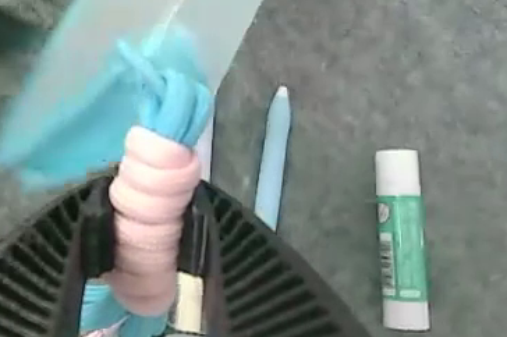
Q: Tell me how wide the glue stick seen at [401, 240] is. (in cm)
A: about 2.0 centimeters
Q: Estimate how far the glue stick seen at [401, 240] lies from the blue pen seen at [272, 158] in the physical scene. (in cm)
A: about 6.9 centimeters
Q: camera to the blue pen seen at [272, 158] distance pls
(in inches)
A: about 11.7 inches
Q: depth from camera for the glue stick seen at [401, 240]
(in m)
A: about 0.288 meters
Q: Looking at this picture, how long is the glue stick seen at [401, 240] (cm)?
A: about 8.1 centimeters
